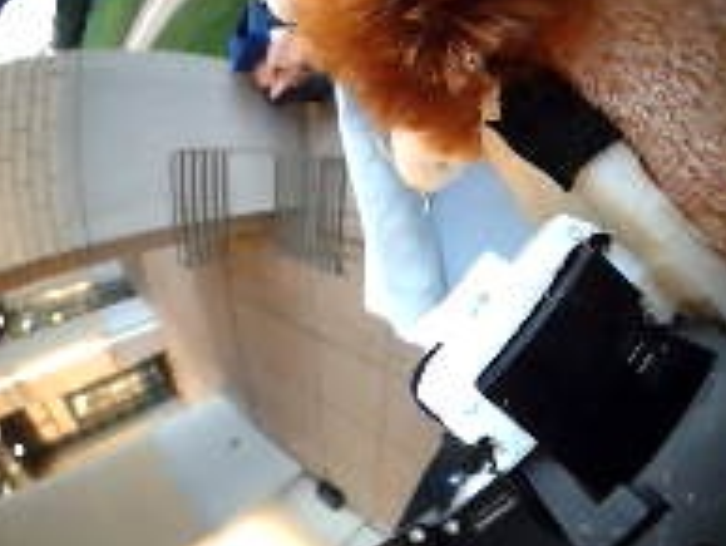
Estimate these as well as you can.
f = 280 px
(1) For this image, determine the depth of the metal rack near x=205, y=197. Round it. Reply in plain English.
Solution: It's 1.2 m away.
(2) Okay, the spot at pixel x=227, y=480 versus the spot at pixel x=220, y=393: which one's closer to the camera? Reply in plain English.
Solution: The spot at pixel x=227, y=480 is nearer the lens.
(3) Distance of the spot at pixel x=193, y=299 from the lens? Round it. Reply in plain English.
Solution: Looks like 3.5 m.
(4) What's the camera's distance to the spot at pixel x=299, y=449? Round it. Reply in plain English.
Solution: 2.7 m, roughly.
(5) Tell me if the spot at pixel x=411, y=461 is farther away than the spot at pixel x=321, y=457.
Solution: No
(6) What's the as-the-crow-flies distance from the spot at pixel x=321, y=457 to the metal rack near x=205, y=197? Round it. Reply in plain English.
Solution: Somewhere around 2.5 m.
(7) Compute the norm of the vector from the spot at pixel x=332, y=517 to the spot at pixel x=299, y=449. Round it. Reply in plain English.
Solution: I get 0.8 m.
